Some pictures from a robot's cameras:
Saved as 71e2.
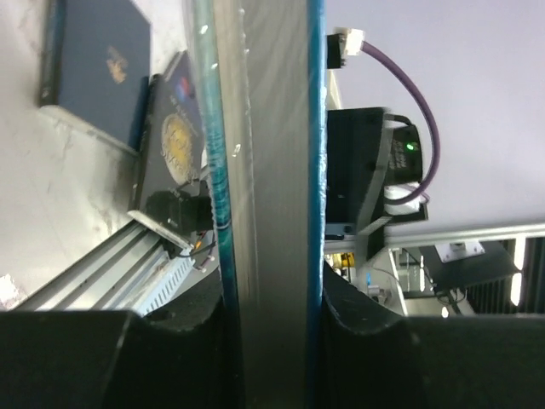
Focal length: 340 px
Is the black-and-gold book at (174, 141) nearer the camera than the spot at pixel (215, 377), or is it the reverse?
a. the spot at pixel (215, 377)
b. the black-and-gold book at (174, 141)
a
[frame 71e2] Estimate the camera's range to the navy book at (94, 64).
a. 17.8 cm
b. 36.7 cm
b
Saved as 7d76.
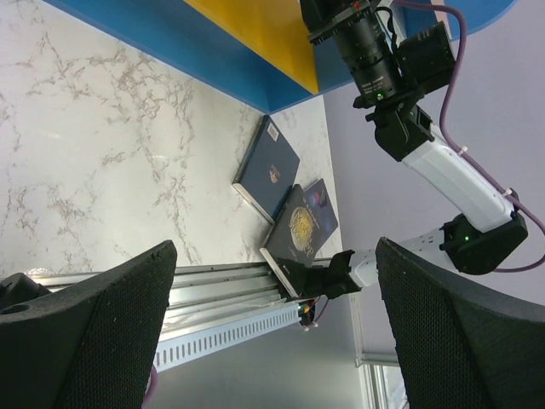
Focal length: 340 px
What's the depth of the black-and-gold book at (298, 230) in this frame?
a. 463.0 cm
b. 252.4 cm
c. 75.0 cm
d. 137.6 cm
c
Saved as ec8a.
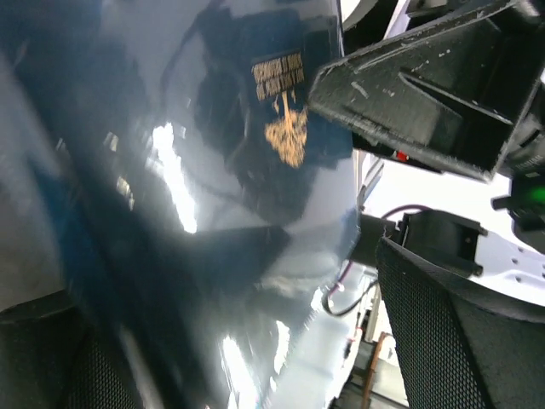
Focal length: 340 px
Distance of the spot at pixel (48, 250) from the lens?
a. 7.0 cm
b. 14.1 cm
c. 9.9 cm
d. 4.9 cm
c
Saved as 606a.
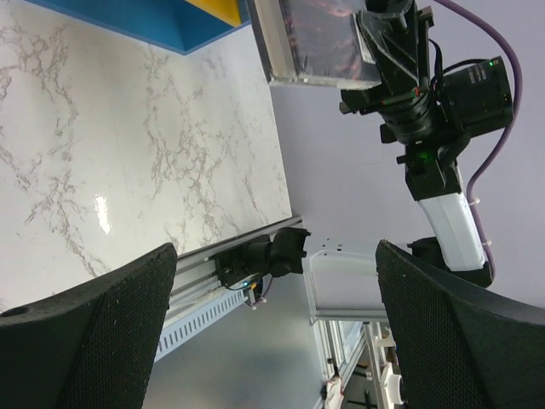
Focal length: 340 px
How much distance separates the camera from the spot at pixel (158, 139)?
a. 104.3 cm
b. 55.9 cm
b
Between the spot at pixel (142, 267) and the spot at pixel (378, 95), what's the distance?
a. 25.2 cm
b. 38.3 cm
a
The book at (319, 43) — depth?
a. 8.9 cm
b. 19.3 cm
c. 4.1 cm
b
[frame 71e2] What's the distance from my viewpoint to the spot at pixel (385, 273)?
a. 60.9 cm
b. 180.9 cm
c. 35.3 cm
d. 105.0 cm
d
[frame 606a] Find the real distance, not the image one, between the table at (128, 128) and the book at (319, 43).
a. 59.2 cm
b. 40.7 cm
b
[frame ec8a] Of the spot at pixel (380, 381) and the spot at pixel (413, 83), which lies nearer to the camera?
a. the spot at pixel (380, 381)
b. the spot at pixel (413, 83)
b
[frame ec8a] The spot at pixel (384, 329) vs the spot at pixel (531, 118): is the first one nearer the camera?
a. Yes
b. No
b
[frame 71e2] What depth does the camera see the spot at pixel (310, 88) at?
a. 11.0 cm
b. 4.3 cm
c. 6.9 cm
c
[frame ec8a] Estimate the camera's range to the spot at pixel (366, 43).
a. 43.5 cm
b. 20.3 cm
b
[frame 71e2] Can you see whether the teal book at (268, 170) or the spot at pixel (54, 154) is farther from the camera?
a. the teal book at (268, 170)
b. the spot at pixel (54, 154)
b
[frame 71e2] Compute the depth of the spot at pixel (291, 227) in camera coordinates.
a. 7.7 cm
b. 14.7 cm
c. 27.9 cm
a
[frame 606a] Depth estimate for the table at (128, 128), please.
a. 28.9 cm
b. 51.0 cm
b
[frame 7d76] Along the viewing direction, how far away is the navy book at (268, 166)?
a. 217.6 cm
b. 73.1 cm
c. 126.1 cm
b
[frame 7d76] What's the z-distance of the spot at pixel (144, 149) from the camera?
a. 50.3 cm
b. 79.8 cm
a
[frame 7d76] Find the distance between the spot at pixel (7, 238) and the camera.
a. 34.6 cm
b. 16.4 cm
a
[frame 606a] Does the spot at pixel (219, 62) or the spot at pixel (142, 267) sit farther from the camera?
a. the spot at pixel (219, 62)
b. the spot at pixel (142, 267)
a
